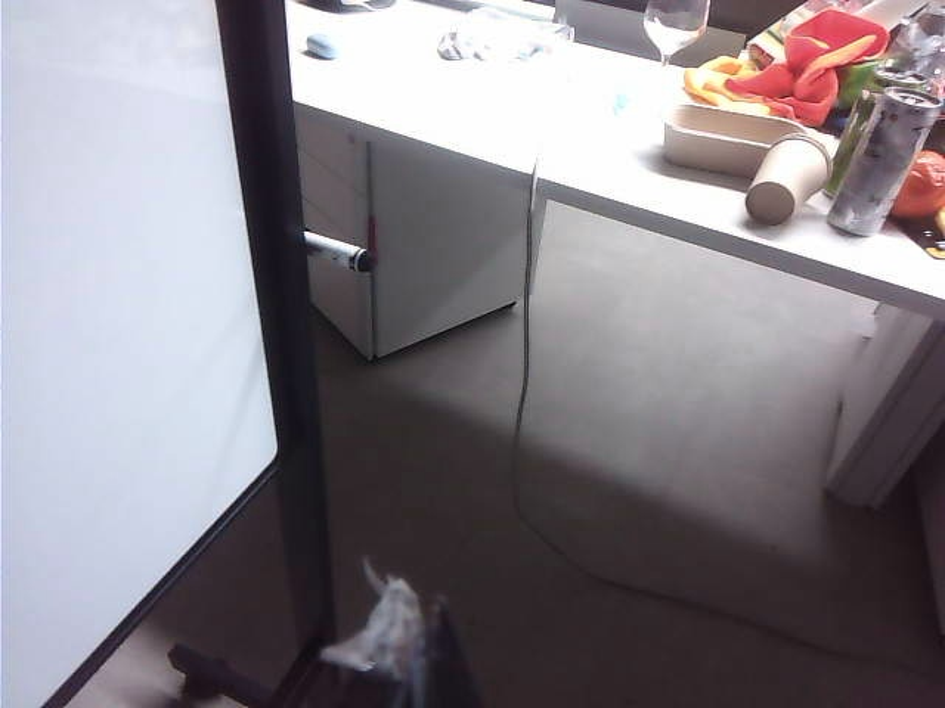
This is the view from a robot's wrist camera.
left/right shift for the whiteboard near (118, 326) ... Left: 18 cm.
left/right shift for the marker pen near (338, 255) ... Left: 9 cm.
end effector to the marker pen near (338, 255) axial ... 37 cm.
